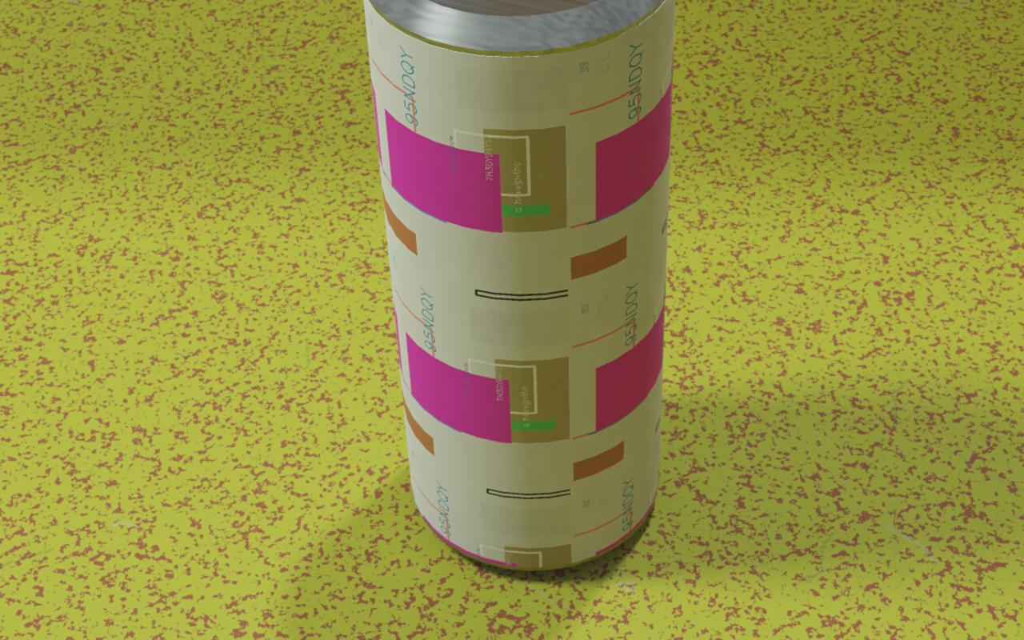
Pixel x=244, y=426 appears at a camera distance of 413 millimetres.
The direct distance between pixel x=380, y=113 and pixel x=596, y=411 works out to 72 millimetres.
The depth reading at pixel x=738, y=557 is 380 millimetres.
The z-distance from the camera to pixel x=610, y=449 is 356 millimetres.
